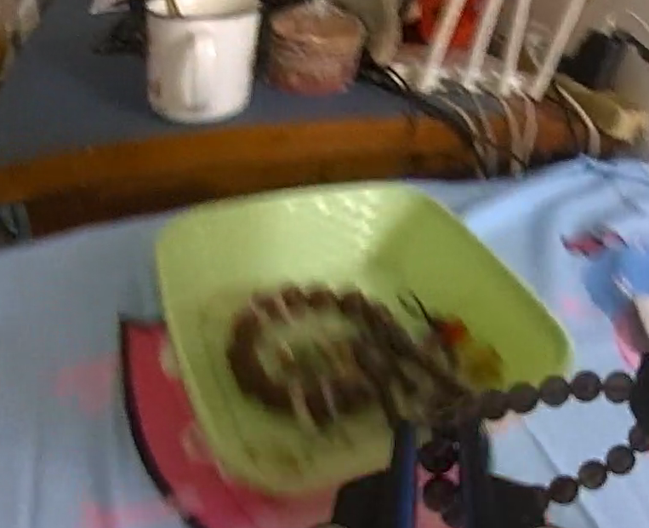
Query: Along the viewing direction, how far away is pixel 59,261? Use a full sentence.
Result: Pixel 59,261 appears at a camera distance of 0.314 m.
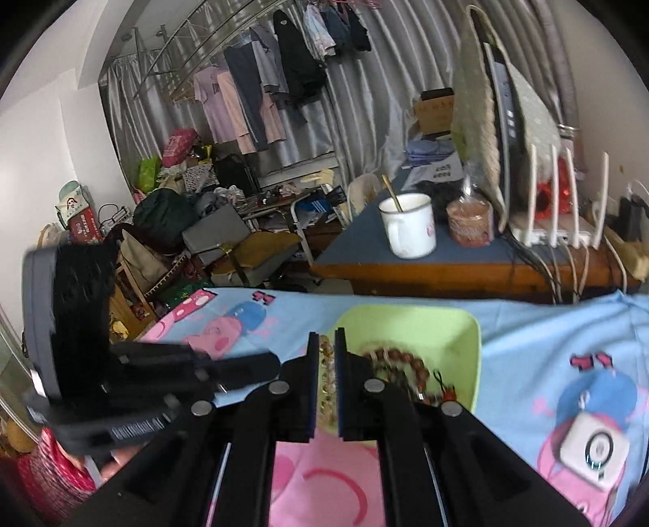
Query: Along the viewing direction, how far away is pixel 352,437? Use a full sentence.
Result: Pixel 352,437 appears at a camera distance of 0.067 m.
